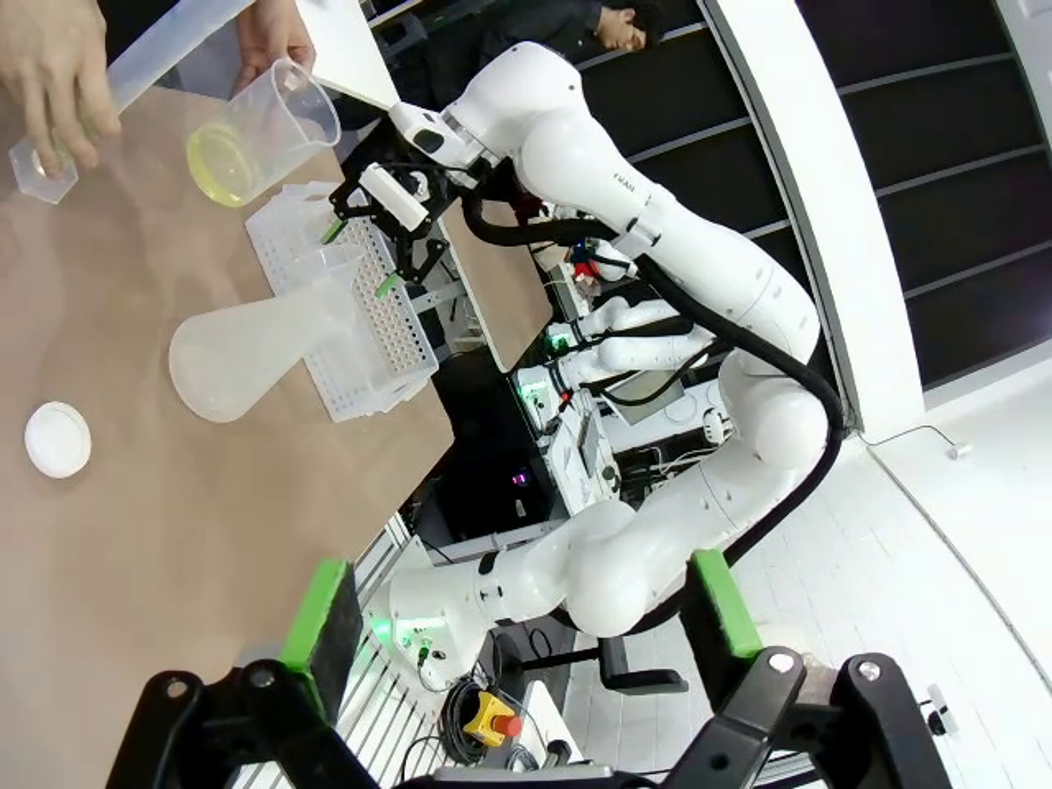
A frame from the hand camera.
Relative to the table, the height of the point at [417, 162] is 22.8 cm.
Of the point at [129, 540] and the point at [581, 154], the point at [581, 154] is higher.
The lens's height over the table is 39.8 cm.
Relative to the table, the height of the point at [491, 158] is 29.3 cm.
